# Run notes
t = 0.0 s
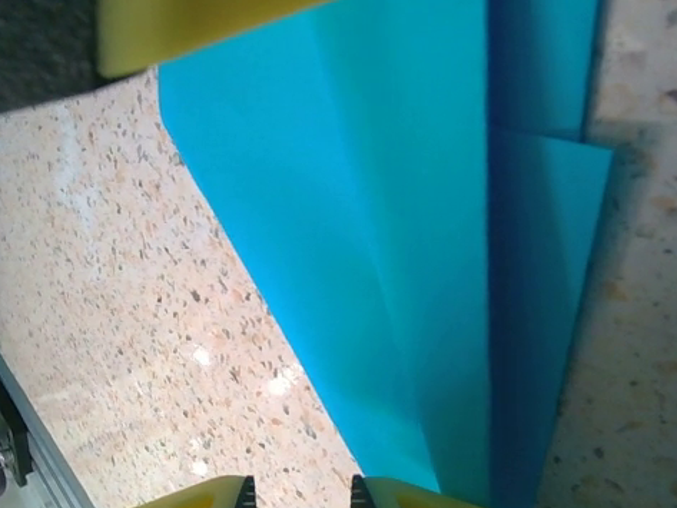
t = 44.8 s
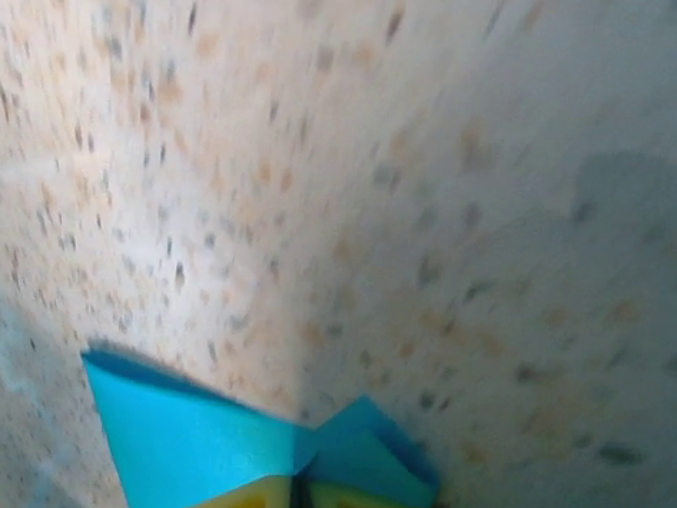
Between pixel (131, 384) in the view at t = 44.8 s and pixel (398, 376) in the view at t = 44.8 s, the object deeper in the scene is pixel (131, 384) in the view at t = 44.8 s.
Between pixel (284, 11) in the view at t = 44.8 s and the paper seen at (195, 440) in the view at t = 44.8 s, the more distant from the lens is the paper seen at (195, 440) in the view at t = 44.8 s.
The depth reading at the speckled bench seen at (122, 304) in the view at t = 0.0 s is 191 millimetres.
